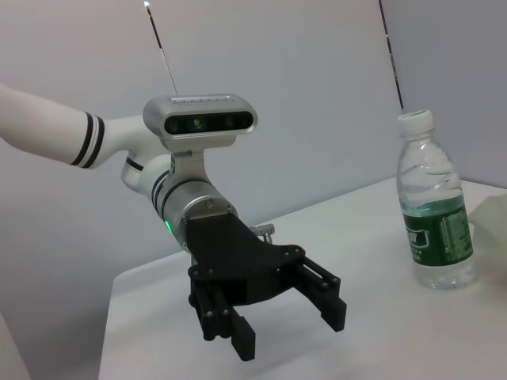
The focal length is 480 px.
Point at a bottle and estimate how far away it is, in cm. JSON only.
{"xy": [430, 191], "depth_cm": 46.0}
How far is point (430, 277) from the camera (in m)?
0.486
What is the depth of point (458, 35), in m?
0.701
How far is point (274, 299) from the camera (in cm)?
56.7
